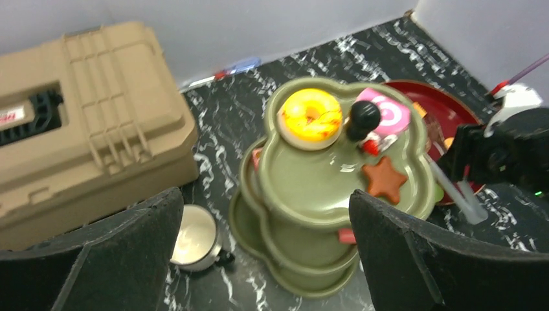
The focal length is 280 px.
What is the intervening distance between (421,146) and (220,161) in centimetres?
37.1

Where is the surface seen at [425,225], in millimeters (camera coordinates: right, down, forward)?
(52, 22, 93)

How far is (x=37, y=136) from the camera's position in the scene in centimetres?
32.3

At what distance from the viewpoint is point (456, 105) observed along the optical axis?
0.637 meters

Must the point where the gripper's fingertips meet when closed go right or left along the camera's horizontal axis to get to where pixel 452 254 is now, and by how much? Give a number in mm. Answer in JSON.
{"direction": "right", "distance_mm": 46}

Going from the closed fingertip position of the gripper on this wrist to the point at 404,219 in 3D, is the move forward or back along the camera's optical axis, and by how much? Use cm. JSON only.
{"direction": "back", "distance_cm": 5.1}

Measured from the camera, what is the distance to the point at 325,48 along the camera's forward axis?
28.65 inches

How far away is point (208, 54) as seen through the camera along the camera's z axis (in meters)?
0.625

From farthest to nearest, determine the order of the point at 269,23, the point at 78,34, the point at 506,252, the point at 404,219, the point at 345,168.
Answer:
the point at 269,23 > the point at 78,34 > the point at 345,168 > the point at 404,219 > the point at 506,252

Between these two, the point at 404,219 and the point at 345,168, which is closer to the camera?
the point at 404,219

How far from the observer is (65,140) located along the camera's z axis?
322 mm

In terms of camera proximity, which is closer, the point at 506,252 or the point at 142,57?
the point at 506,252

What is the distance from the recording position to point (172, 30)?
545 mm

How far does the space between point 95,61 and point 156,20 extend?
0.185m

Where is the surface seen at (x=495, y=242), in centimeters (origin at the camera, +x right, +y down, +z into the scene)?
(42.0, 15.7, 51.4)

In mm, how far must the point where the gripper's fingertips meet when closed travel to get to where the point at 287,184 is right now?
130

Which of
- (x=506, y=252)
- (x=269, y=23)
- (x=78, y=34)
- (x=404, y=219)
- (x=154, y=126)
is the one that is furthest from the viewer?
(x=269, y=23)

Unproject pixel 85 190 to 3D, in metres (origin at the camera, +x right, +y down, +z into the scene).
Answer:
(-0.234, 0.041, 0.353)

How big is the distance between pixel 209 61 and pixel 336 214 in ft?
1.656

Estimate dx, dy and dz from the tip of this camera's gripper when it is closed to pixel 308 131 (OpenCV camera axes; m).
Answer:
(0.042, -0.044, 0.134)

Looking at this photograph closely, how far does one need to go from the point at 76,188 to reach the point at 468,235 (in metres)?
0.642

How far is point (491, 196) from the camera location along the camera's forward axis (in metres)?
0.557

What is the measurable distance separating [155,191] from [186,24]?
328 mm

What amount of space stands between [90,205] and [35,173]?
0.122 meters

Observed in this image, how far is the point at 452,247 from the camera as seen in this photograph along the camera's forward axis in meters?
0.070

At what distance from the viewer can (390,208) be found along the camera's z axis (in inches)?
4.41
